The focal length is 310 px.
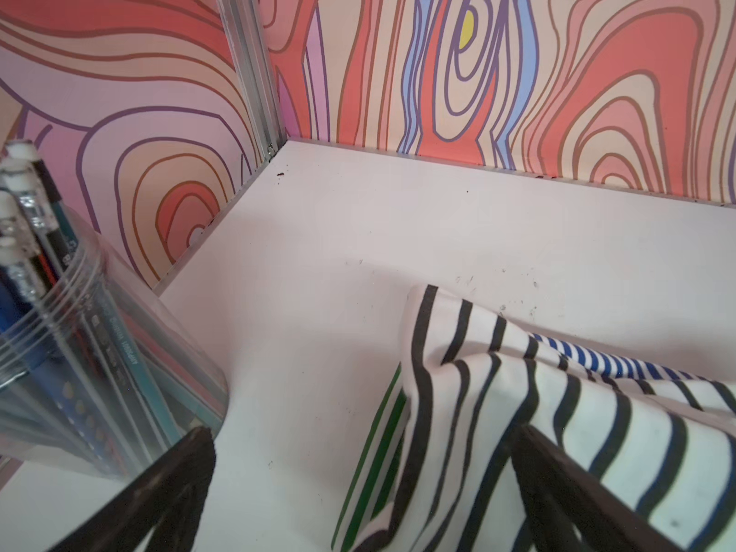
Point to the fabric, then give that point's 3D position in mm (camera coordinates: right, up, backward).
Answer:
(586, 421), at (83, -51, -119)

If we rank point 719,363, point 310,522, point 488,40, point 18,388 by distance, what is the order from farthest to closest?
1. point 488,40
2. point 719,363
3. point 310,522
4. point 18,388

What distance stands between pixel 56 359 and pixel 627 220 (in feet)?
1.522

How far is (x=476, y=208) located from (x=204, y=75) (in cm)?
35.0

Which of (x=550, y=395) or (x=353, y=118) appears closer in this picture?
(x=550, y=395)

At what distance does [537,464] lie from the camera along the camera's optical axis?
3.25 inches

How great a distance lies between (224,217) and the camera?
350 millimetres

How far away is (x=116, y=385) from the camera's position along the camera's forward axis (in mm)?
142

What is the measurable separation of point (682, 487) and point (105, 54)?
441mm

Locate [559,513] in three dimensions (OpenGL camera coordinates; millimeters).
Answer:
(48, -56, -80)

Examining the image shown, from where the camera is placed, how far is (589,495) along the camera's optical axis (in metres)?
0.067

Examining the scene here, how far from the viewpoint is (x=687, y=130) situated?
1.132ft

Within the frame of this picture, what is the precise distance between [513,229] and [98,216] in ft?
1.335

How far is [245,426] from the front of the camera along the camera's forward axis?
21.7 cm

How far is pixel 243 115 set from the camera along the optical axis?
1.419 feet

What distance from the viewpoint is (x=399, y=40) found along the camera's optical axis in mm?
367

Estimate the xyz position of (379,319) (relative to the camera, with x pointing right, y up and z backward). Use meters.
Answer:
(0.010, -0.035, -0.269)

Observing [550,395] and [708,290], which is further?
[708,290]
